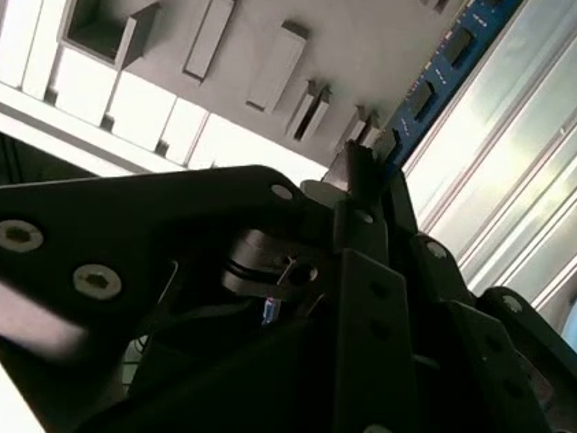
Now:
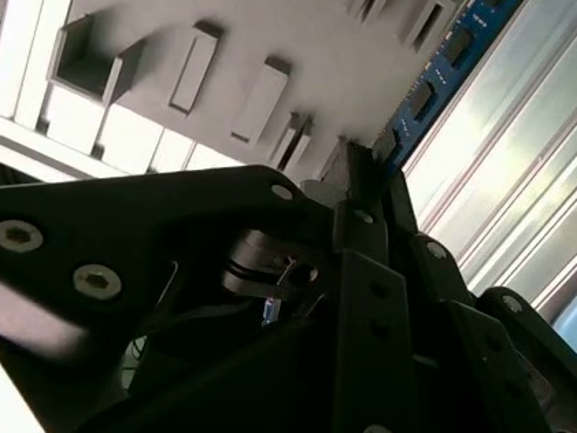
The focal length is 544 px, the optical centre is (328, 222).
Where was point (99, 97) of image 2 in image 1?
[111, 61]
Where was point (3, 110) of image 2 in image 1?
[10, 79]
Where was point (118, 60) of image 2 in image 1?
[131, 21]
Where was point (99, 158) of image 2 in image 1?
[109, 129]
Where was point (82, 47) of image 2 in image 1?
[94, 10]
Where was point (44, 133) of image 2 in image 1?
[53, 103]
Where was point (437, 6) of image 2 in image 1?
out of view
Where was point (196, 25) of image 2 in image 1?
out of view
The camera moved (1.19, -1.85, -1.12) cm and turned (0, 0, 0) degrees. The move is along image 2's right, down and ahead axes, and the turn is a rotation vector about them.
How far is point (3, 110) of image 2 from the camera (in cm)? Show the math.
Match in image 1: (10, 79)
Lens distortion: small
Corrected for the turn = (10, 79) rotated by (0, 0, 0) degrees = (10, 79)
Disparity in y = 79 − 110 = -31 px
Pixels from centre = 79 − 222 = -143 px
Depth = (focal length × move down − pixels from centre × move ahead) / disparity = (544 × (-1.85) − (-143) × (-1.12)) / (-31) = (-1006.4 − 160.16) / (-31) = -1166.56 / (-31) = 37.6 cm
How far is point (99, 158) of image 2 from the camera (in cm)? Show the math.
Match in image 1: (109, 129)
Lens distortion: small
Corrected for the turn = (109, 129) rotated by (0, 0, 0) degrees = (109, 129)
Disparity in y = 129 − 158 = -29 px
Pixels from centre = 129 − 222 = -93 px
Depth = (focal length × move down − pixels from centre × move ahead) / disparity = (544 × (-1.85) − (-93) × (-1.12)) / (-29) = (-1006.4 − 104.16) / (-29) = -1110.56 / (-29) = 38.3 cm
